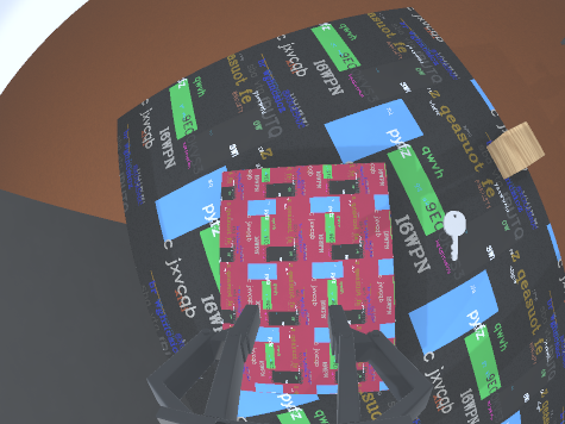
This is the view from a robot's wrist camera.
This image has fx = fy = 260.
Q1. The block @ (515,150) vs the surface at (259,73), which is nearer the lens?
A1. The block @ (515,150)

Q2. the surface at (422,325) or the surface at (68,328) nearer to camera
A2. The surface at (422,325)

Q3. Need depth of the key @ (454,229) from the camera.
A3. 9.0 inches

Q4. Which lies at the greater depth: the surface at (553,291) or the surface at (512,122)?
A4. The surface at (512,122)

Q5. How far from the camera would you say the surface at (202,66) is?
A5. 55.0 inches

